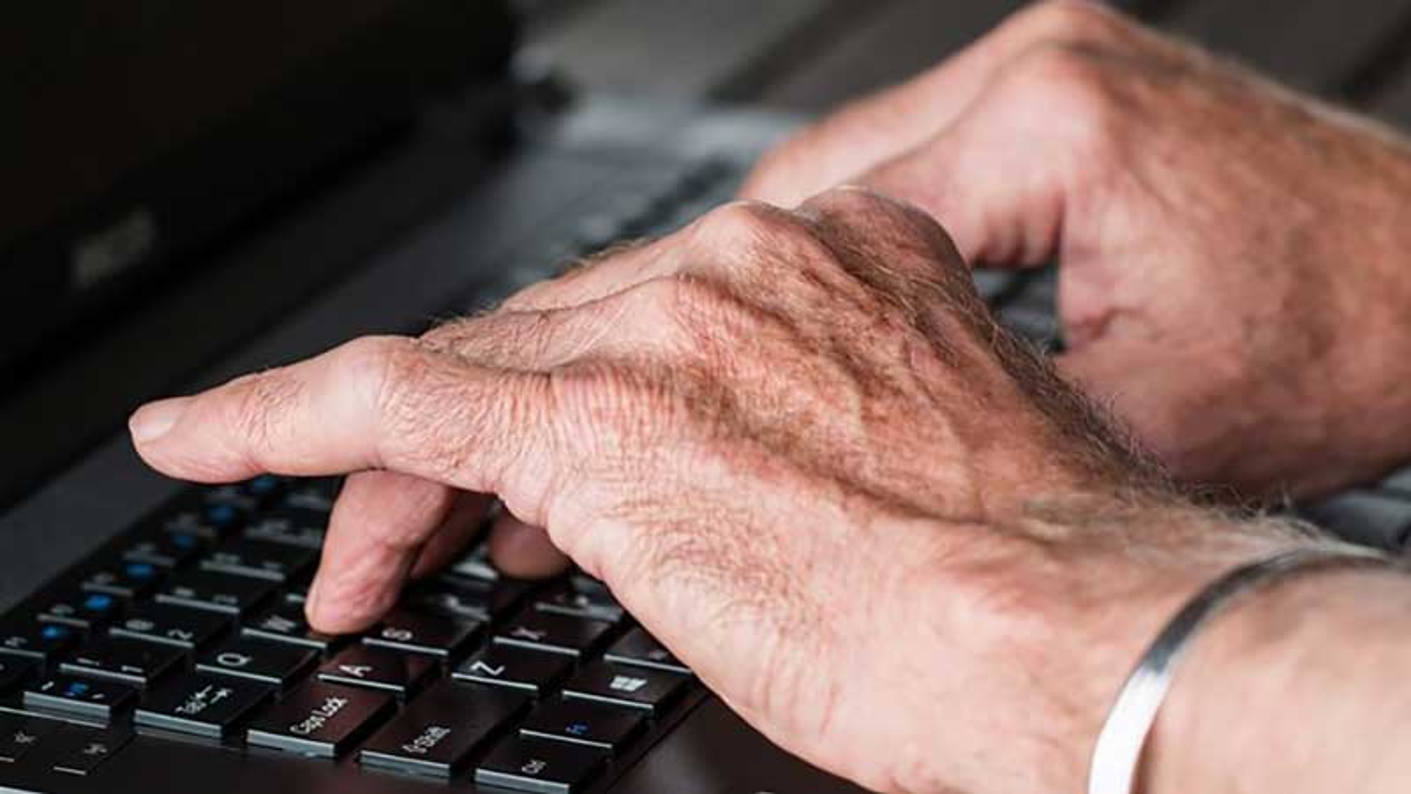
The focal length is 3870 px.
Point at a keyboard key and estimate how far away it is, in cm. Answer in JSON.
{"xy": [441, 729], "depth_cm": 60.0}
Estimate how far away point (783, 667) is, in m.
0.58
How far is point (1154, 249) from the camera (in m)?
0.71
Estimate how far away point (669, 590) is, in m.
0.59
